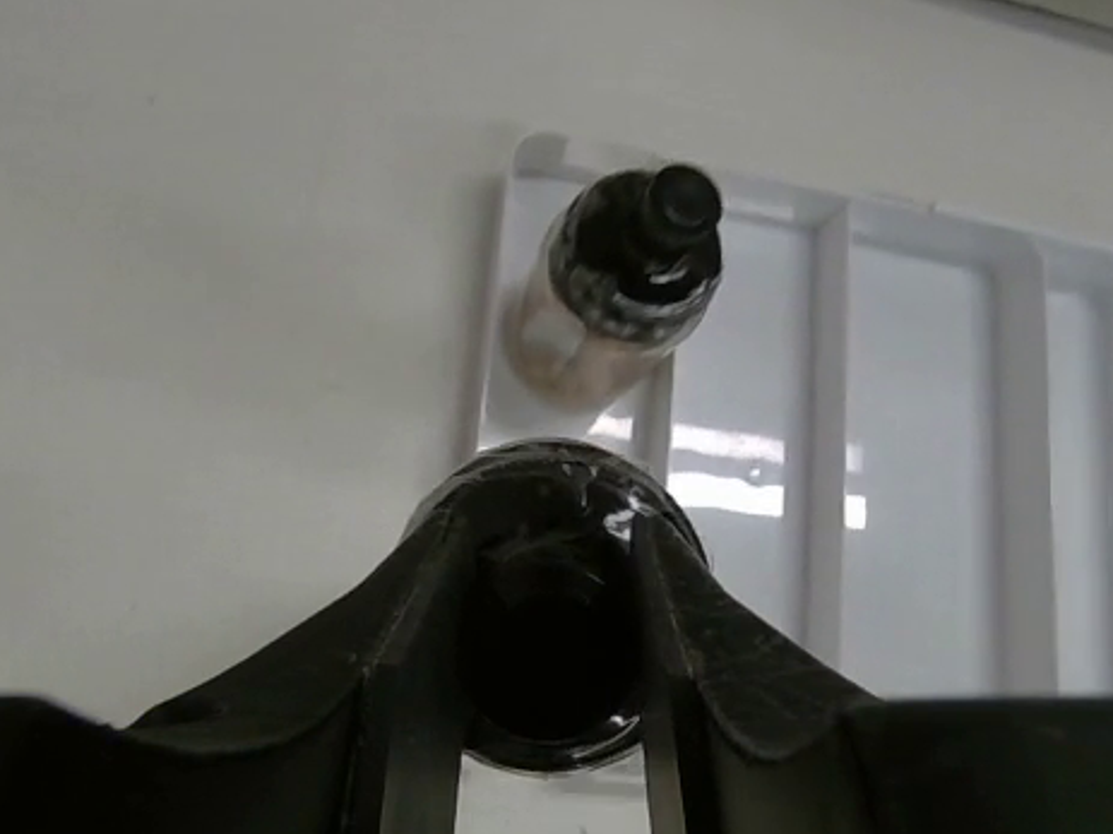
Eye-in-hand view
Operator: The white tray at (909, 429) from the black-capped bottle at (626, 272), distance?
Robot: 8.1 in
